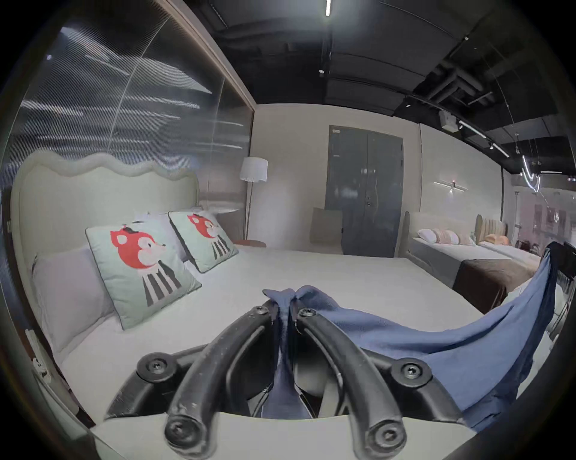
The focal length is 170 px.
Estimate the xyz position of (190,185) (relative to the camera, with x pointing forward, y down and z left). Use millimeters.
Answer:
(1331, -397, 876)

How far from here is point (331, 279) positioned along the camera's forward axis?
0.906m

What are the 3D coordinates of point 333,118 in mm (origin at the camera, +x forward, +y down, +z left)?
(2585, -2005, -804)

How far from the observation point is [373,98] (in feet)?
6.805

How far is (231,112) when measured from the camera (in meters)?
1.966

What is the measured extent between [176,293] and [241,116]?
9.018ft

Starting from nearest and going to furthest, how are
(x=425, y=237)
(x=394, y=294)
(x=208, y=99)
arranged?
(x=394, y=294), (x=208, y=99), (x=425, y=237)

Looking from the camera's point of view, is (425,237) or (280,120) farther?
(280,120)

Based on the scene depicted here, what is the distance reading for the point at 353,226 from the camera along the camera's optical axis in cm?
287.2

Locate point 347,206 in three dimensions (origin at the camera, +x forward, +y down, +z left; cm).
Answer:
(282.6, -41.1, -102.9)

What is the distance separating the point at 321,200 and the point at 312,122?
1.439m

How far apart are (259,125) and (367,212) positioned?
251.7 cm

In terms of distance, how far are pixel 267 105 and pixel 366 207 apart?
8.762ft

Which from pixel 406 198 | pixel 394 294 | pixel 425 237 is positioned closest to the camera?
pixel 394 294

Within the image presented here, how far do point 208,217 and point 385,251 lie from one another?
300.3 centimetres

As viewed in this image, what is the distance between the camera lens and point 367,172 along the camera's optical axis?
268.6 centimetres

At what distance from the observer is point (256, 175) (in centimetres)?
213.2

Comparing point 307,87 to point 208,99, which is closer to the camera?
point 208,99

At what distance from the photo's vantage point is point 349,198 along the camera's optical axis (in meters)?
2.802

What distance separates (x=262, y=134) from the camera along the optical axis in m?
2.780

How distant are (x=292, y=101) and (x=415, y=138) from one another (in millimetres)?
2516

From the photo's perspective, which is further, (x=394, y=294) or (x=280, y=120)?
(x=280, y=120)

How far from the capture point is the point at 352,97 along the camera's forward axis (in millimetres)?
2213
